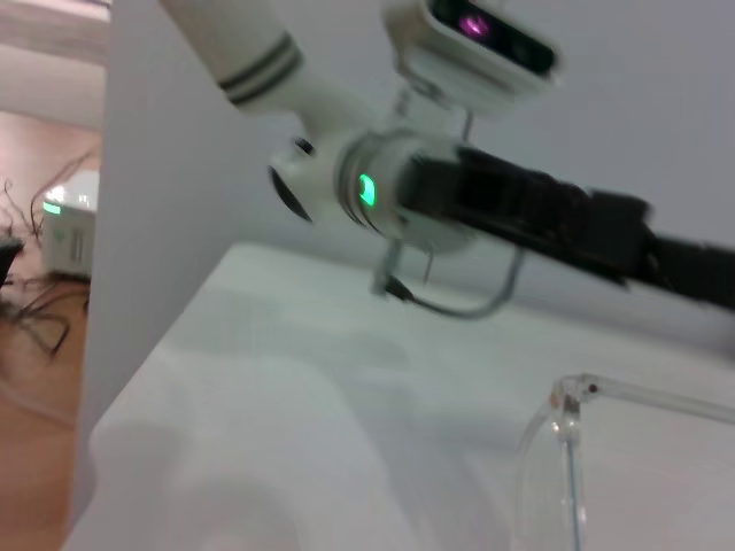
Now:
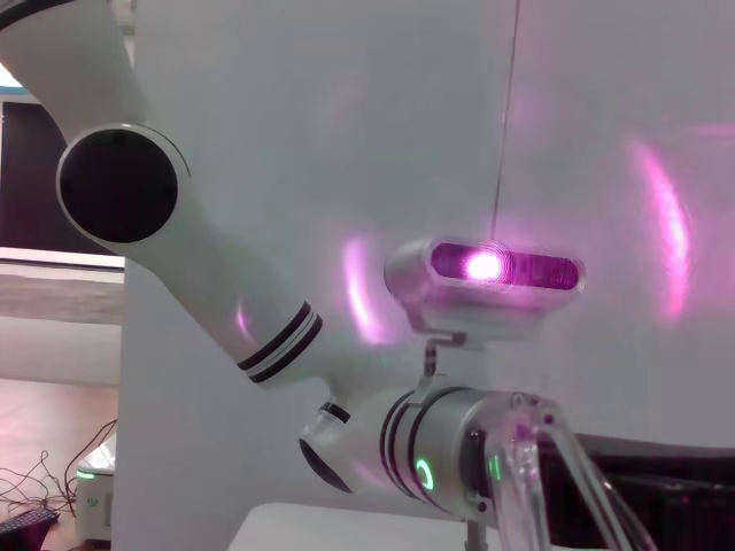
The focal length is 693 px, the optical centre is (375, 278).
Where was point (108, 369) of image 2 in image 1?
[70, 106]
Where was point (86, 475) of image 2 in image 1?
[53, 209]
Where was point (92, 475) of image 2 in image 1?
[59, 209]
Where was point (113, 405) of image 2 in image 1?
[78, 144]
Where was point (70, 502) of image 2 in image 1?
[36, 233]
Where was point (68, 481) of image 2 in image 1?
[33, 212]
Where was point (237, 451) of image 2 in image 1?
[216, 193]
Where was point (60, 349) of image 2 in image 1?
[18, 79]
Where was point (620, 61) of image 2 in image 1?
out of view
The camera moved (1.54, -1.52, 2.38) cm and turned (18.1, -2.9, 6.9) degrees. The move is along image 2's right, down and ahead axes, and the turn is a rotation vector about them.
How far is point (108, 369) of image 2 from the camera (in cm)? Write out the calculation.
Match in image 1: (70, 106)
Lens distortion: small
With the camera's turn undone = (70, 106) rotated by (-18.1, 2.9, -6.9) degrees = (112, 363)
Disparity in y = 363 − 369 = -6 px, too small to triangulate
Depth ≈ 410.5 cm
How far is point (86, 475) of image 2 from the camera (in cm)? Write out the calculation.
Match in image 1: (53, 209)
Lens distortion: small
With the camera's turn undone = (53, 209) rotated by (-18.1, 2.9, -6.9) degrees = (94, 467)
Disparity in x = 94 − 86 = 8 px, too small to triangulate
Depth ≈ 214.4 cm
